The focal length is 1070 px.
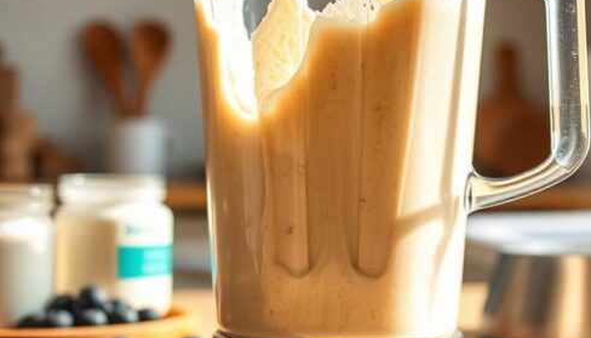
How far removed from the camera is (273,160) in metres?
0.60

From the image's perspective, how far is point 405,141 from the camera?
0.60 metres

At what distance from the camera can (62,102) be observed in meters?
2.89

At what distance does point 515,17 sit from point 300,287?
254 cm

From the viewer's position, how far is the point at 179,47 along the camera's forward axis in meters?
2.92

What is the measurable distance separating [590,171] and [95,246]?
187cm

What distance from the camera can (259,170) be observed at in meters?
0.61

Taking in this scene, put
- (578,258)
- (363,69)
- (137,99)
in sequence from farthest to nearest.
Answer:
(137,99) → (578,258) → (363,69)

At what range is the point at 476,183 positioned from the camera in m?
0.64

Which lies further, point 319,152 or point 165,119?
point 165,119

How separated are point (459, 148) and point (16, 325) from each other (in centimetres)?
41

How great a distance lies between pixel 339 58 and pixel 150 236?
405mm

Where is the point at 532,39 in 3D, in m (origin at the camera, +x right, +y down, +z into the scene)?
(0.68, -0.37, 3.02)

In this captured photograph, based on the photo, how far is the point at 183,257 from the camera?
7.03 ft

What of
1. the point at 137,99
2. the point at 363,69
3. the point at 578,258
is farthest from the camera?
the point at 137,99

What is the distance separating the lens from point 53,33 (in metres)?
2.90

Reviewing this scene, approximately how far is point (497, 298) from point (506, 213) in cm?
142

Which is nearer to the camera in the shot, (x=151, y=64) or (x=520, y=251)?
(x=520, y=251)

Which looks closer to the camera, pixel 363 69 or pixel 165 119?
pixel 363 69

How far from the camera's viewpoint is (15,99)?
282 cm

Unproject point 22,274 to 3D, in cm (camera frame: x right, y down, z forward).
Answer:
(-21, 8, 87)

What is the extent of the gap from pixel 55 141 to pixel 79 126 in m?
0.07

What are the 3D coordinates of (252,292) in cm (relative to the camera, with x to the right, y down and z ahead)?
(-2, 7, 62)
